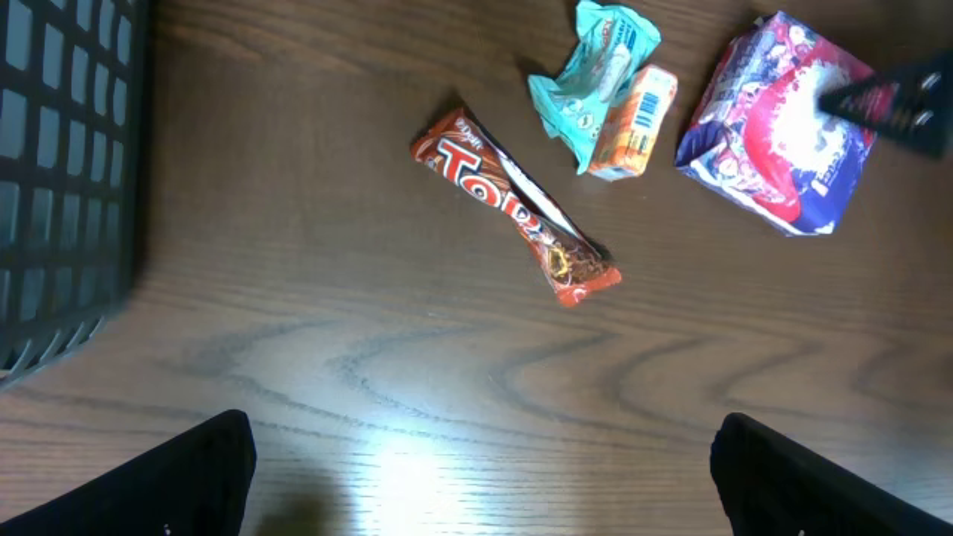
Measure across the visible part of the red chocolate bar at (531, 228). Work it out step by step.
True span ≈ 16.5 cm
Edges: (433, 127), (592, 290)
Apparent span = √((592 − 433)² + (290 − 127)²) = 228 px
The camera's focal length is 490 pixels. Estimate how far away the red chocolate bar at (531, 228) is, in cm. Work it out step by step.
Distance from the camera = focal length × true span / apparent span = 490 × 16.5 / 228 = 35.5 cm
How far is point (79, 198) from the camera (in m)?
0.243
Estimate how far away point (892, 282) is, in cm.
43.2
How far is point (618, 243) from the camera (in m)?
0.387
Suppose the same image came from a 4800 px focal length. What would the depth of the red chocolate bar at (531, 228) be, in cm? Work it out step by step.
Distance from the camera = focal length × true span / apparent span = 4800 × 16.5 / 228 = 347.4 cm
